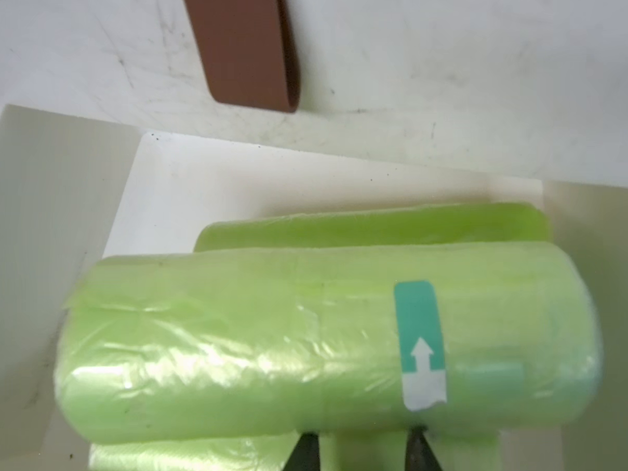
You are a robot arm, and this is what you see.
Are my finger tips less than 50 mm off from the top roll seen at [303, 347]? Answer: Yep.
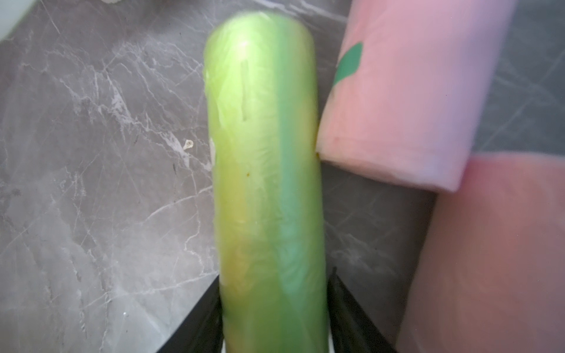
Are my finger tips less than 200 mm off from the pink roll seen at [406, 101]? Answer: Yep.
